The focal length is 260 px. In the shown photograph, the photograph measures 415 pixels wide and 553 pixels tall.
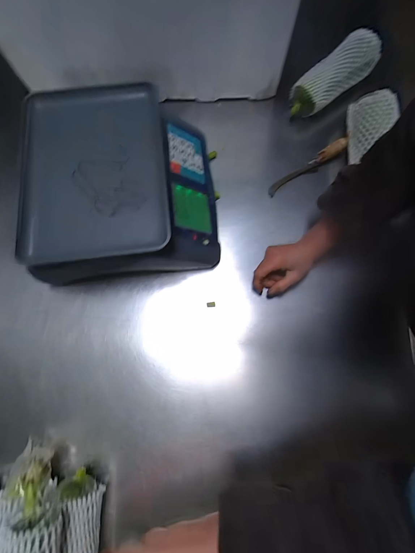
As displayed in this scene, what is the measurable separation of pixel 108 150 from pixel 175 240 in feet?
0.623

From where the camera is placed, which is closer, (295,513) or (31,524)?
(295,513)

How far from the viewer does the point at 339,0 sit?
57.5 centimetres

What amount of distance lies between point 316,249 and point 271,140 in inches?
14.47

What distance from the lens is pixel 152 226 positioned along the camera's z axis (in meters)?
0.425

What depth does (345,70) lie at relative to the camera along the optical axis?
583 millimetres

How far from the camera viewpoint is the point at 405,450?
399mm

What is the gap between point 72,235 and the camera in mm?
405

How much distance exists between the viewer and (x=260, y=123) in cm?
64.7

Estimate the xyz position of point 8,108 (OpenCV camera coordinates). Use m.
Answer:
(-0.897, -0.754, 1.148)

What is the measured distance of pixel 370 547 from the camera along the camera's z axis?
0.214 metres

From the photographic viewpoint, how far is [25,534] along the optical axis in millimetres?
311

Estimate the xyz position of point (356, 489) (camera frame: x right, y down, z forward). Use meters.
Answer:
(0.145, 0.206, 0.248)

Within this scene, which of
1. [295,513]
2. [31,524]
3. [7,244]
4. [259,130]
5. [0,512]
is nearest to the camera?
[295,513]

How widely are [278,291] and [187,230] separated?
0.203 metres

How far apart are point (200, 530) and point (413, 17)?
1293mm

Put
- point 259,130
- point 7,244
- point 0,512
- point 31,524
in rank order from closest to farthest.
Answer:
1. point 31,524
2. point 0,512
3. point 7,244
4. point 259,130

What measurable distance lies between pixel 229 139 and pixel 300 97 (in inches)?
7.29

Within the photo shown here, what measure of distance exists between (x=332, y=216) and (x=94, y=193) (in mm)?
400

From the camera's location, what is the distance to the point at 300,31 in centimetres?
57.3

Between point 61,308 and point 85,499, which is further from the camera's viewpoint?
point 61,308

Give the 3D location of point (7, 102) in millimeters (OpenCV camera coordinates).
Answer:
(-886, -770, 1130)

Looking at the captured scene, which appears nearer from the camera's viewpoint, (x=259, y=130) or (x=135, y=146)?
(x=135, y=146)
